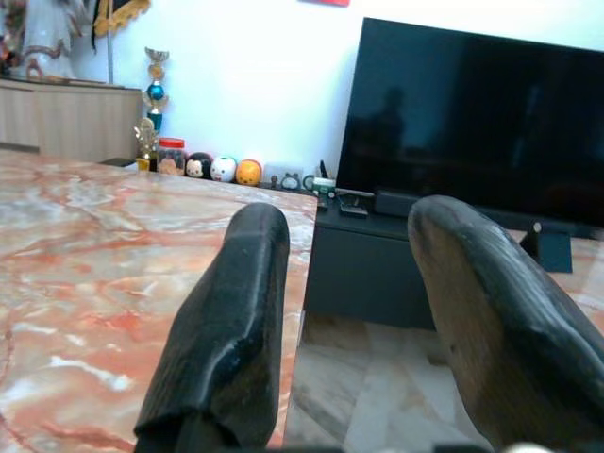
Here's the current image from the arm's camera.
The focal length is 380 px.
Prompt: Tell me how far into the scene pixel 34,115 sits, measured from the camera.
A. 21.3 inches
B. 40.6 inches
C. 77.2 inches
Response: B. 40.6 inches

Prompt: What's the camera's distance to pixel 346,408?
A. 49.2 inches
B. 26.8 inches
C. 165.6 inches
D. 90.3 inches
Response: A. 49.2 inches

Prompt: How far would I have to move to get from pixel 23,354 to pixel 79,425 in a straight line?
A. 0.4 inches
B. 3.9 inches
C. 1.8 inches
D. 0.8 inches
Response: B. 3.9 inches

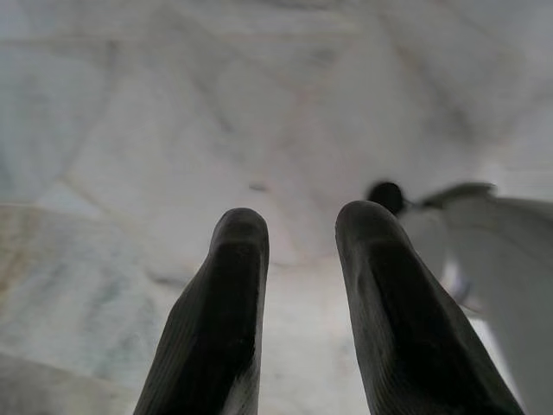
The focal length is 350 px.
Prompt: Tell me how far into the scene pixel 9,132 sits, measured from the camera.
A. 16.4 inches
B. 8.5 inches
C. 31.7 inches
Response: C. 31.7 inches

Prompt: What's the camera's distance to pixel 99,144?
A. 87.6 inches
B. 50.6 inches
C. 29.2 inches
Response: C. 29.2 inches

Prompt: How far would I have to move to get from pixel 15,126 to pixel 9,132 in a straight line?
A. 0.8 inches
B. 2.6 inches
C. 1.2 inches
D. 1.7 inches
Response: A. 0.8 inches

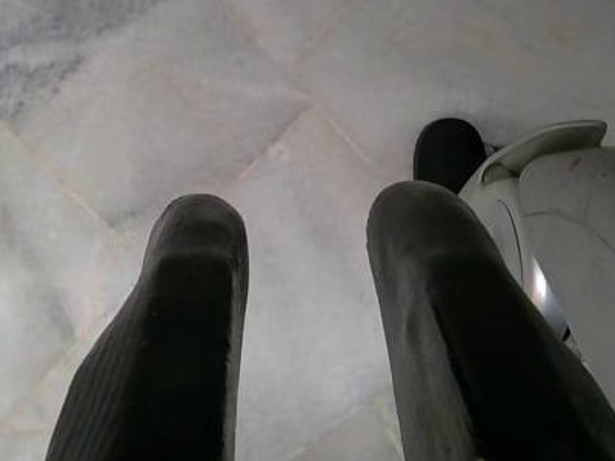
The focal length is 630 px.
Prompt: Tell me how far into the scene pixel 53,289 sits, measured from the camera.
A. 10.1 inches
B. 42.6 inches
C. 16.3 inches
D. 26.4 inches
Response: D. 26.4 inches

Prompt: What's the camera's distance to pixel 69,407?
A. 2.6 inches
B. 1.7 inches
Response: A. 2.6 inches

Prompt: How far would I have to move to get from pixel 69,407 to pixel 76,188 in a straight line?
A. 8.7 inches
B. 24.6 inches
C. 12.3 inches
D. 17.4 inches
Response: B. 24.6 inches

